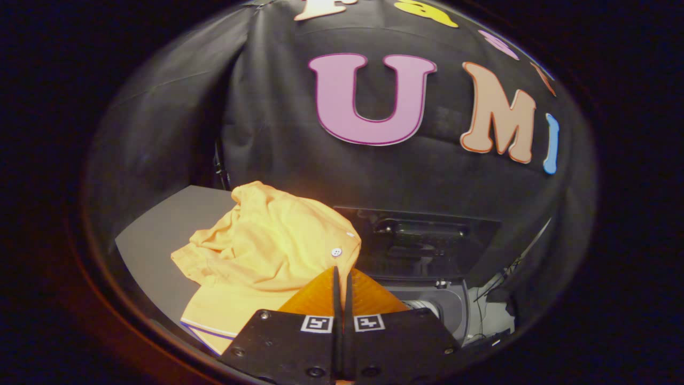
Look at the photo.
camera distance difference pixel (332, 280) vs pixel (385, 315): 5.0 centimetres
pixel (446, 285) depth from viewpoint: 32.9 centimetres
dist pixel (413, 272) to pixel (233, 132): 64.9 centimetres
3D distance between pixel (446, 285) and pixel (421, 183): 31.2 centimetres
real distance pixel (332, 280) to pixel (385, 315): 5.7 centimetres
